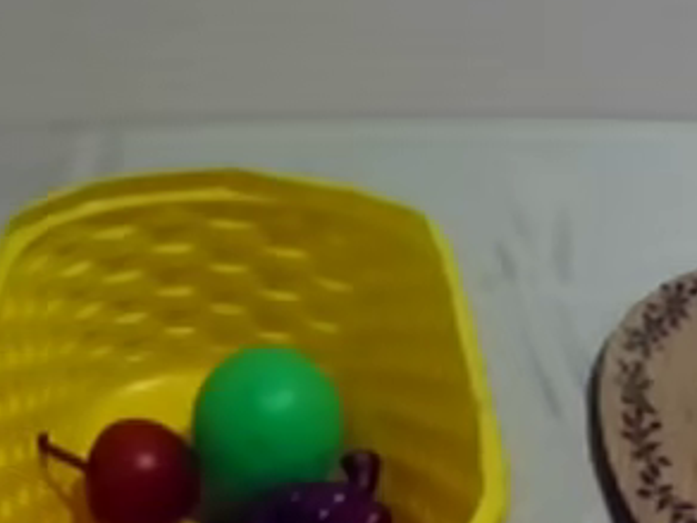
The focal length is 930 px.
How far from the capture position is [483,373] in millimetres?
340

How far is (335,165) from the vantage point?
0.673 metres

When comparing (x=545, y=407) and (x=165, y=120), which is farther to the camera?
(x=165, y=120)

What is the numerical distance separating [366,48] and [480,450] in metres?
0.454

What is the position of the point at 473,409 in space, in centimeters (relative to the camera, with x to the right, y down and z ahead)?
(4.6, 5.3, 32.9)

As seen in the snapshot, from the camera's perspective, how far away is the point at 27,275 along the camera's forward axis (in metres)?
0.379

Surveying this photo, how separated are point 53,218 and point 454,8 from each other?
406 millimetres

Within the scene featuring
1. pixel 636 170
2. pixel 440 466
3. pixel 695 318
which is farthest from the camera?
pixel 636 170

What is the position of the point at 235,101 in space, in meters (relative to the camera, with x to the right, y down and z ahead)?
(-0.088, -0.126, 0.717)

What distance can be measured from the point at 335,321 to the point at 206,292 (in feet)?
0.212

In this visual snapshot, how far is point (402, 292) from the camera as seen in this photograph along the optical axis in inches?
16.01

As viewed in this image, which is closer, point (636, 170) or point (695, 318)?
point (695, 318)

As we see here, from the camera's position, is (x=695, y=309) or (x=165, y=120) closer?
(x=695, y=309)

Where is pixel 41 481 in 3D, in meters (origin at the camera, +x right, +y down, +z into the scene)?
(-0.133, 0.096, 0.380)

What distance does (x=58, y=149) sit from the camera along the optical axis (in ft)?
2.226

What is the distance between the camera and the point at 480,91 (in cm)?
72.9

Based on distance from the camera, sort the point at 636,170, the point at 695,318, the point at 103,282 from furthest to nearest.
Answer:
the point at 636,170 > the point at 695,318 > the point at 103,282

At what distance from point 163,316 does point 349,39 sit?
33.1 cm

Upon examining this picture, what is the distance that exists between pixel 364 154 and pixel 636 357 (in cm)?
28.1

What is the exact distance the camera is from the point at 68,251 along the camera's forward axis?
1.308 feet

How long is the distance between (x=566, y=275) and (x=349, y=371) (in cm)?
18.9

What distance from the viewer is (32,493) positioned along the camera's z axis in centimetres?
37.0

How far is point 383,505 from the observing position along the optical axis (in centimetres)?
37.5
